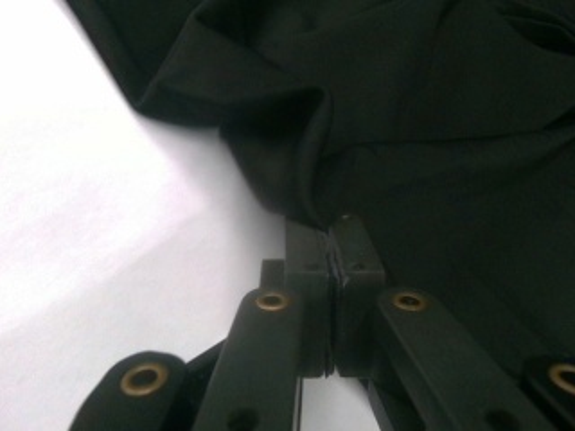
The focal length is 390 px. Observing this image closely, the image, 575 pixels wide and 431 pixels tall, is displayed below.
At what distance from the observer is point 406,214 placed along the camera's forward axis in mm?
142

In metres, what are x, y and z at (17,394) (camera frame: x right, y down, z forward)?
(-0.070, 0.046, 0.098)

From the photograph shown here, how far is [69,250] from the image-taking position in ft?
0.38

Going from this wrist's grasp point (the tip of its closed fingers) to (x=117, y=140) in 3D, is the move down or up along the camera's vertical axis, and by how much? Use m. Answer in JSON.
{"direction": "up", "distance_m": 0.034}

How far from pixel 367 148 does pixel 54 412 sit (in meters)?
0.13

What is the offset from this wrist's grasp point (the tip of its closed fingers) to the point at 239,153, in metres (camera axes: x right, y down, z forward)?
(-0.023, -0.027, 0.010)

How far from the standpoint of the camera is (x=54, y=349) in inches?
4.12

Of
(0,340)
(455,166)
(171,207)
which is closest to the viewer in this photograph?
(0,340)

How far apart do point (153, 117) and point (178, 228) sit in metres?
0.04

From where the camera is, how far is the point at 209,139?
0.14 meters

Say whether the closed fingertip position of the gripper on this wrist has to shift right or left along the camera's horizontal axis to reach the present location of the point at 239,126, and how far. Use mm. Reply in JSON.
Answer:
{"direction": "left", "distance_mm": 23}

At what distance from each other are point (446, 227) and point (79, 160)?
5.18 inches

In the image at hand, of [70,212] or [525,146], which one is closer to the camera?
[70,212]

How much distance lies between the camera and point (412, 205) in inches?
5.70

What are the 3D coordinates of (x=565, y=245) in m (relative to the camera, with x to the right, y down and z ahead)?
(0.114, 0.012, 0.160)

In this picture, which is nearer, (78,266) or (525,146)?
(78,266)

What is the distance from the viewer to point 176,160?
5.46 inches

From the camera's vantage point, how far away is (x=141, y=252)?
0.12 metres

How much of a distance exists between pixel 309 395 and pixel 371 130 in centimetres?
10.4

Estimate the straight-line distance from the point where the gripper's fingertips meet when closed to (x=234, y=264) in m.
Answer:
0.03

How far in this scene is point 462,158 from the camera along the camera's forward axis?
16.3 centimetres

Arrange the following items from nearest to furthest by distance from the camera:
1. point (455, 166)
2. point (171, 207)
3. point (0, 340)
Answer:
point (0, 340) < point (171, 207) < point (455, 166)

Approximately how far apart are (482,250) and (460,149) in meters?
0.05

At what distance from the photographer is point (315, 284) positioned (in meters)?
0.08

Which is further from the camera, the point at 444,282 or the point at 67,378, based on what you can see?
the point at 444,282

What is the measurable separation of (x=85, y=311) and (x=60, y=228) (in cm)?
2.7

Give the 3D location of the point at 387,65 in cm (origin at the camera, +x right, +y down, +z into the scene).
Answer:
(4.4, -6.7, 17.4)
